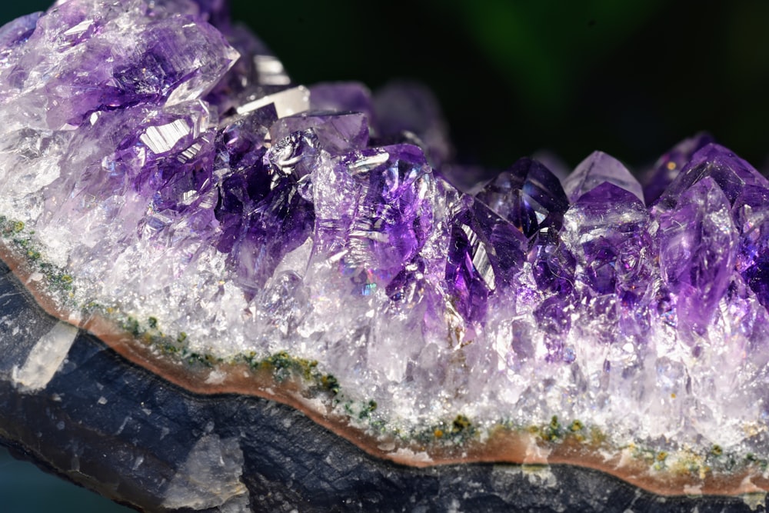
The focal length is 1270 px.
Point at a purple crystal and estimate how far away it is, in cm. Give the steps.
Position in the image: (698, 251)
Opposite edges: (692, 329), (706, 148)
Apparent span = √((706 - 692)² + (329 - 148)²) = 182 px
Actual span ≈ 1.9 cm
Distance from the camera = focal length × actual span / apparent span = 1270 × 1.9 / 182 = 13.3 cm
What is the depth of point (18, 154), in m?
0.143
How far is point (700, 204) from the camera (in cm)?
13.4
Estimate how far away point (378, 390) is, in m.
0.133
